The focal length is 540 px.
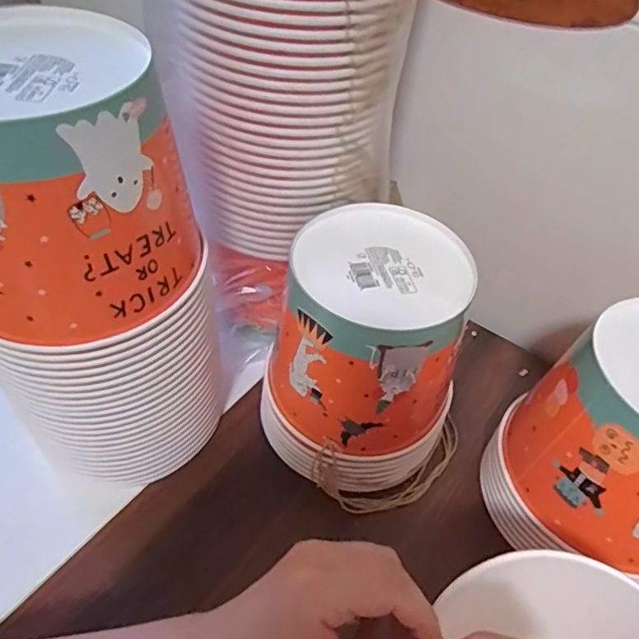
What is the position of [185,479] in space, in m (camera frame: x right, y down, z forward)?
(-0.113, 0.136, 0.454)

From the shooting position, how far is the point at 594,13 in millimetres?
384

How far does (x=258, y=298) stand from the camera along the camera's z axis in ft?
1.612

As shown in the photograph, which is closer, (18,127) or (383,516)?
(18,127)

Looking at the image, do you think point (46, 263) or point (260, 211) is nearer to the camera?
point (46, 263)

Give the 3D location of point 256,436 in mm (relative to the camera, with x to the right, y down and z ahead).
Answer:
(-56, 105, 481)

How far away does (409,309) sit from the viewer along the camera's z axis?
0.352 metres

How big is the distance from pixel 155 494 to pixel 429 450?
0.237 meters

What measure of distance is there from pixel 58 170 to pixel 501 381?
0.461 meters

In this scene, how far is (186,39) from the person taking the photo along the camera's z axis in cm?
36.3

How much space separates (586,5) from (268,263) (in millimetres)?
303

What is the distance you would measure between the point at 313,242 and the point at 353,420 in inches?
5.23

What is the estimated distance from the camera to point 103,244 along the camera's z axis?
28.2 cm

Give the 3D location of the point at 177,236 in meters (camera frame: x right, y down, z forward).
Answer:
(-0.086, -0.050, 0.325)

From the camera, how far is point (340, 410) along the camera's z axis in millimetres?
387

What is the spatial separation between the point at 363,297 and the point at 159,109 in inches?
6.60

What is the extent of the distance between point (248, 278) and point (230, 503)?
18.9 cm

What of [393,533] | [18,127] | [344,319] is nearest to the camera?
[18,127]

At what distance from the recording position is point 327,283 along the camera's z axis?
36.3 cm

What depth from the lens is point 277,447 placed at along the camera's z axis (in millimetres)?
467

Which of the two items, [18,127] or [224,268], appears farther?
[224,268]

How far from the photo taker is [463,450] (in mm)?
495

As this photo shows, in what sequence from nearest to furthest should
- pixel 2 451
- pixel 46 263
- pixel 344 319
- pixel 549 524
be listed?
1. pixel 46 263
2. pixel 344 319
3. pixel 549 524
4. pixel 2 451
